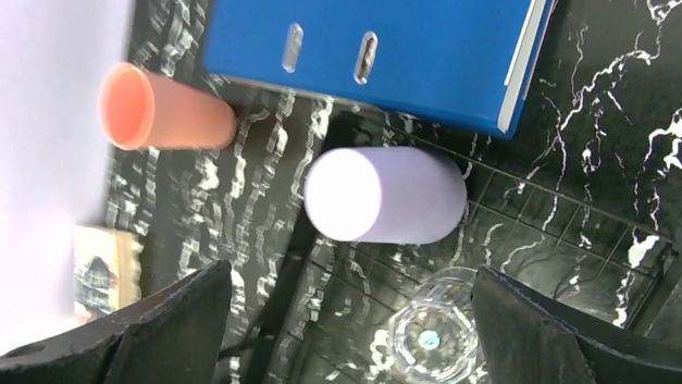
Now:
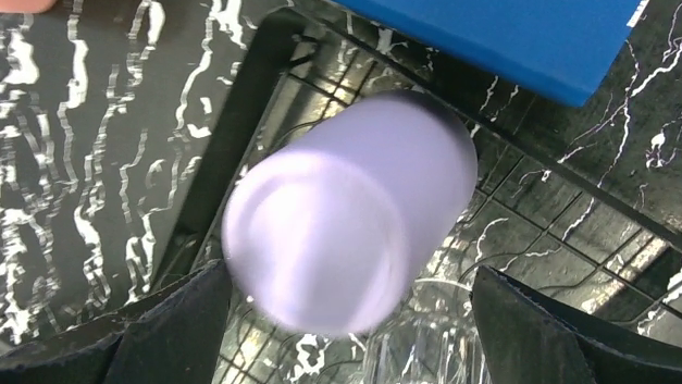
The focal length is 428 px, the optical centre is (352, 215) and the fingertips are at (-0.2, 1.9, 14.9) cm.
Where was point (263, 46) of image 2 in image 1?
[334, 135]
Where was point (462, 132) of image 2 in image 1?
[450, 163]
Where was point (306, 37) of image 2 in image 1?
[361, 130]
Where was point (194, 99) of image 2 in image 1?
[302, 180]
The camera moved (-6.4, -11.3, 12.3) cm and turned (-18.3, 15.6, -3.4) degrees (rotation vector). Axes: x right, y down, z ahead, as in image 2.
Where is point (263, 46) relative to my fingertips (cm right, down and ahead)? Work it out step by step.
In image 1: (334, 135)
Lens distortion: small
With the camera's turn undone = (334, 135) rotated by (18.3, -15.6, 3.4) degrees = (212, -36)
Parallax in y = -36 - 46 = -82 px
Pixels from centre = -36 - 215 = -251 px
Depth = (focal length × move down - pixels from centre × move ahead) / parallax = (428 × (-11.3) - (-251) × 12.3) / (-82) = (-4836.4 - (-3087.3)) / (-82) = -1749.1 / (-82) = 21.3 cm
Right of the camera = (x - centre x) × depth / focal length = (263 - 352) × 21.3 / 428 = -4.4 cm
Down from the camera = (y - centre y) × depth / focal length = (46 - 215) × 21.3 / 428 = -8.4 cm
From the fingertips = (right, down, depth) - fingertips = (-4.4, -8.4, 21.3) - (-0.2, 1.9, 14.9) = (-4.2, -10.3, 6.4) cm
Between the fingers? no
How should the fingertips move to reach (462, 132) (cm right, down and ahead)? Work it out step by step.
In image 1: (450, 163)
Lens distortion: small
With the camera's turn undone = (450, 163) rotated by (18.3, -15.6, 3.4) degrees = (342, 19)
Parallax in x = 342 - 462 = -120 px
Pixels from centre = 342 - 352 = -10 px
Depth = (focal length × move right - pixels from centre × move ahead) / parallax = (428 × (-6.4) - (-10) × 12.3) / (-120) = (-2739.2 - (-123)) / (-120) = -2616.2 / (-120) = 21.8 cm
Right of the camera = (x - centre x) × depth / focal length = (462 - 352) × 21.8 / 428 = 5.6 cm
Down from the camera = (y - centre y) × depth / focal length = (132 - 215) × 21.8 / 428 = -4.2 cm
From the fingertips = (right, down, depth) - fingertips = (5.6, -4.2, 21.8) - (-0.2, 1.9, 14.9) = (5.8, -6.1, 6.9) cm
Between the fingers? no
